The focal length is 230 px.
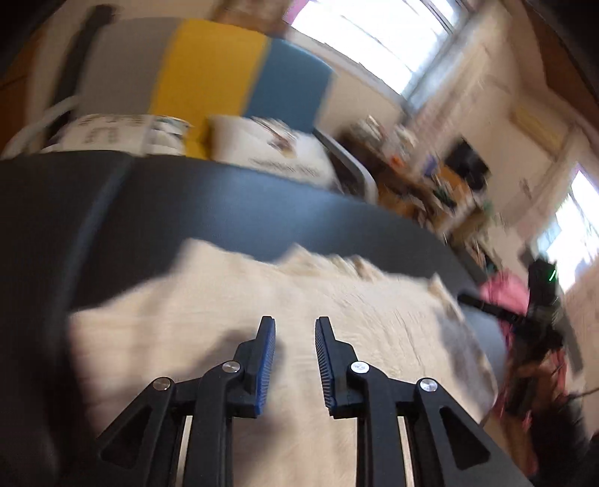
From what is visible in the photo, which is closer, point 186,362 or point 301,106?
point 186,362

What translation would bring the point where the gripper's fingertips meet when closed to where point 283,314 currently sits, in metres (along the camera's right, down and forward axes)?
(-0.010, 0.011, 0.055)

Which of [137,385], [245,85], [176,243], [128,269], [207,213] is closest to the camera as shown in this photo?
[137,385]

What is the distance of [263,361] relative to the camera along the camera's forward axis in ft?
0.28

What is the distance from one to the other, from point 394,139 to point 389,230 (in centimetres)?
120.4

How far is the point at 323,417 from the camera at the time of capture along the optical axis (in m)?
0.13

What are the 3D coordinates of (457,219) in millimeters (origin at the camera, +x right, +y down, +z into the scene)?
(1786, -442, 2067)

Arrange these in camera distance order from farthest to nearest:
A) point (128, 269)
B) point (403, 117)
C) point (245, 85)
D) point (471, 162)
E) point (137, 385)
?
point (471, 162), point (403, 117), point (245, 85), point (128, 269), point (137, 385)

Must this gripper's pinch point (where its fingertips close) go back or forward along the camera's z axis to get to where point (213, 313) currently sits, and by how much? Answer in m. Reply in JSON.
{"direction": "forward", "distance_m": 0.026}

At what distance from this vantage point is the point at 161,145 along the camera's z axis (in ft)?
1.81

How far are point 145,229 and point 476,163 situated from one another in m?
3.02

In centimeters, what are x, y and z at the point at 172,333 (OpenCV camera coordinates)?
(-8.2, 4.9, 13.0)

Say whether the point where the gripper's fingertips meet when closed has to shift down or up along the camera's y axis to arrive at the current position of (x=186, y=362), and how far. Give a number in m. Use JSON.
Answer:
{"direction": "down", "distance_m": 0.030}

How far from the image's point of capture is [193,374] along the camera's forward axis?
11.7cm

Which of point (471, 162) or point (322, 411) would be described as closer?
point (322, 411)

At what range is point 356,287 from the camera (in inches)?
10.53

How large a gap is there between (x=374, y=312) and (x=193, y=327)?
0.613ft

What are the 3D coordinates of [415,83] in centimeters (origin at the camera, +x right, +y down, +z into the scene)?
(99.6, -147.3, 129.5)

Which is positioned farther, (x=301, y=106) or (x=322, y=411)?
(x=301, y=106)

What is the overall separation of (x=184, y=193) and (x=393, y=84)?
74.62 inches

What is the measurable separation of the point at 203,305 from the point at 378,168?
5.079 ft

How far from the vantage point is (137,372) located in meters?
0.10

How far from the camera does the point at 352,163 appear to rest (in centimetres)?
86.3

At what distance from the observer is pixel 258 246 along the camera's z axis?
10.77 inches

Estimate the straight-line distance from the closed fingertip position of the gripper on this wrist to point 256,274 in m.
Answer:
0.09

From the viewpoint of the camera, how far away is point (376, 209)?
1.797 ft

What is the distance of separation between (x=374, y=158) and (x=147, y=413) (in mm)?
1677
